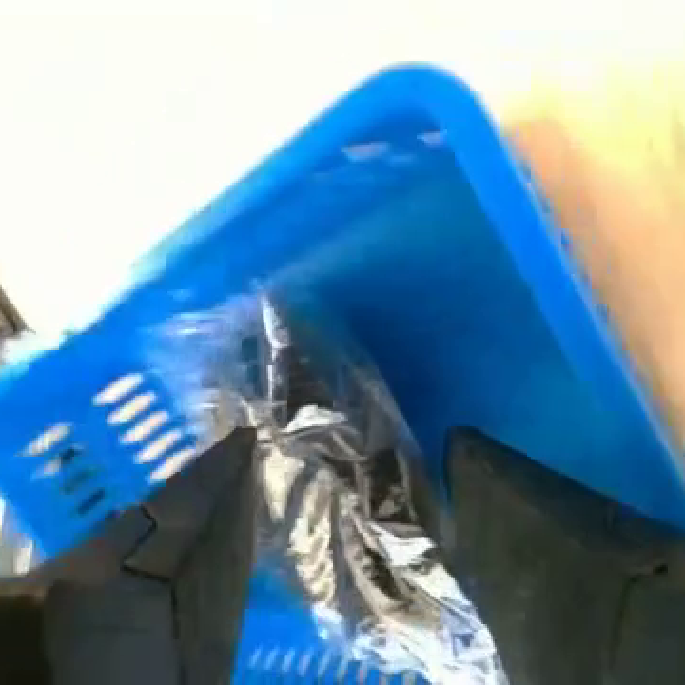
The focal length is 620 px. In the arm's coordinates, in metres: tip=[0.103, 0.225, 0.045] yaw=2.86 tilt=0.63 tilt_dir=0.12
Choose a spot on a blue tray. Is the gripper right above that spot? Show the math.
Blue tray: at (478, 246)
Going straight down, the gripper lands at: (453, 326)
Gap right in the picture ≈ 0.002 m
Gap up in the picture ≈ 0.021 m
Picture right, in the arm's axes = (cos(yaw), sin(yaw)) = (cos(2.86), sin(2.86)) = (-0.961, 0.278)
Picture up, in the arm's axes = (-sin(yaw), cos(yaw)) = (-0.278, -0.961)
Move = gap right * picture right + gap up * picture up = 0.002 * (-0.961, 0.278) + 0.021 * (-0.278, -0.961) = (-0.008, -0.020) m
Goal = tip + move = (0.103, 0.225) + (-0.008, -0.020) = (0.095, 0.205) m
Distance to move = sqrt((-0.008)^2 + (-0.020)^2) = 0.022 m
Lined up (within 0.02 m)? 0.022 >= 0.02, so no
